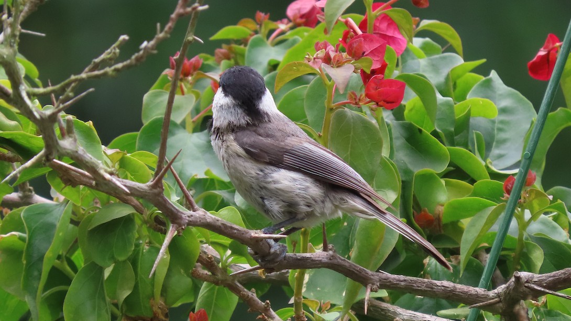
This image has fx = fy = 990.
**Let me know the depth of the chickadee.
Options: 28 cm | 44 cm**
44 cm

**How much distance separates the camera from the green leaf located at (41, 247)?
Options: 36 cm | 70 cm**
36 cm

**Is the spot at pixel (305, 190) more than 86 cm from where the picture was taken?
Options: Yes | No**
No

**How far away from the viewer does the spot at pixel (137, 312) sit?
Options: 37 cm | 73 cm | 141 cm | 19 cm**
37 cm

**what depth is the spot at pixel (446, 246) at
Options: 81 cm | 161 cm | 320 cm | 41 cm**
41 cm

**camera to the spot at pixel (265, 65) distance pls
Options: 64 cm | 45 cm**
45 cm

